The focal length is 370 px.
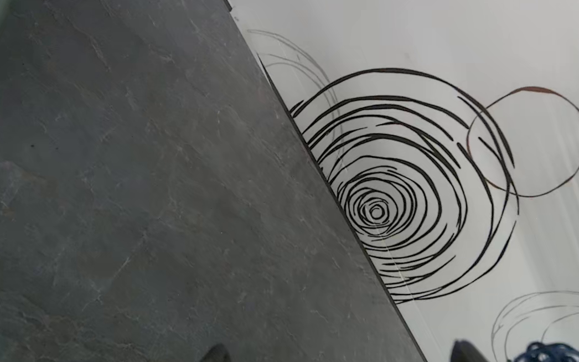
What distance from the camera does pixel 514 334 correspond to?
497 millimetres

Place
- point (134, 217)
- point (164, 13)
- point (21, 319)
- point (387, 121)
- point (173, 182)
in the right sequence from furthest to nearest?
point (387, 121) > point (164, 13) > point (173, 182) > point (134, 217) > point (21, 319)

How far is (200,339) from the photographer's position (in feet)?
0.841

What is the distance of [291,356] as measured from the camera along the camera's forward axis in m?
0.317

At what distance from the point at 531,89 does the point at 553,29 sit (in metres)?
0.058

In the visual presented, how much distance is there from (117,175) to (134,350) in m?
0.090

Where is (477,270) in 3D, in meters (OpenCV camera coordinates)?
(0.244, 0.107, 0.467)

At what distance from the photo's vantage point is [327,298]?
374mm

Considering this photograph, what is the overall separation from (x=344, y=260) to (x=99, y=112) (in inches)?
10.95

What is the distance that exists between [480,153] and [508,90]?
0.074 metres

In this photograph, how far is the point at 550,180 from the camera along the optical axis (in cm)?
37.3

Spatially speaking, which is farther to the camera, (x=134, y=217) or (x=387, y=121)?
(x=387, y=121)

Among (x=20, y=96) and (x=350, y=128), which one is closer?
(x=20, y=96)

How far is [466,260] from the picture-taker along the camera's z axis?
1.530 ft

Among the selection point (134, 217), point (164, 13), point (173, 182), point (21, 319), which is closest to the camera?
point (21, 319)

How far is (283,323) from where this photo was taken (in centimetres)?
31.8

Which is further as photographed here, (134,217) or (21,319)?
(134,217)

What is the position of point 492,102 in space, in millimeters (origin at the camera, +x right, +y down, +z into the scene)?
(212, -76, 355)

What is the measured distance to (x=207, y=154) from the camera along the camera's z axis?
0.293m

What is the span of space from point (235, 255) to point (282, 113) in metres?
0.151

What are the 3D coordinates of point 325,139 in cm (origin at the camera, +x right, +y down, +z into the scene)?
(4.6, -4.8, 44.1)

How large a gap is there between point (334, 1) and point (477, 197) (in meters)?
0.265

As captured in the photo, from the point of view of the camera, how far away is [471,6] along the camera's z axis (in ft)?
1.038
